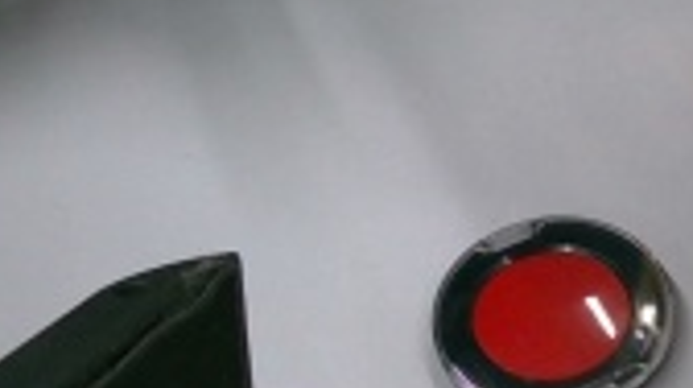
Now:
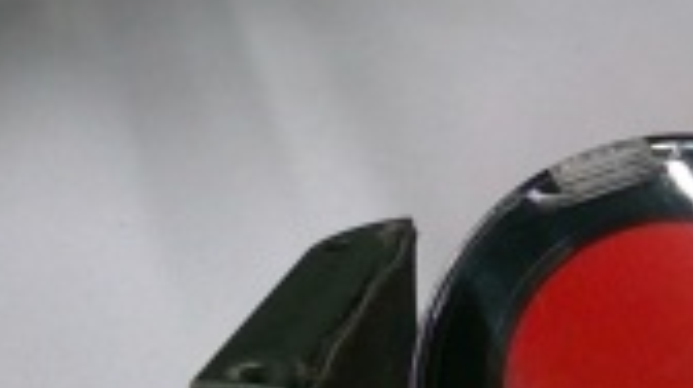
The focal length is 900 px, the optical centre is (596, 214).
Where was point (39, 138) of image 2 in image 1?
[107, 88]
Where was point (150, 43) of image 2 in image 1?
[202, 10]
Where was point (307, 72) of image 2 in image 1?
[343, 29]
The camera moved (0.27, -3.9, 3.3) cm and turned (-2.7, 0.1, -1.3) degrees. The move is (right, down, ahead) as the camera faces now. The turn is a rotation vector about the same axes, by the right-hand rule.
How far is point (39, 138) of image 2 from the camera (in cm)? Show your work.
In image 1: (107, 88)
Lens distortion: small
With the camera's turn undone = (107, 88) rotated by (2.7, -0.1, 1.3) degrees = (105, 33)
Disparity in y = 33 - 138 = -105 px
Pixels from centre = 33 - 214 = -181 px
Depth = (focal length · move down - pixels from centre · move ahead) / disparity = (900 · (-3.9) - (-181) · 3.3) / (-105) = (-3510 - (-597.3)) / (-105) = -2912.7 / (-105) = 27.7 cm
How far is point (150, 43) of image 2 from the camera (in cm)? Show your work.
In image 1: (202, 10)
Lens distortion: small
With the camera's turn undone = (202, 10) rotated by (2.7, -0.1, 1.3) degrees = (201, -44)
Disparity in y = -44 - 43 = -87 px
Pixels from centre = -44 - 214 = -258 px
Depth = (focal length · move down - pixels from centre · move ahead) / disparity = (900 · (-3.9) - (-258) · 3.3) / (-87) = (-3510 - (-851.4)) / (-87) = -2658.6 / (-87) = 30.6 cm
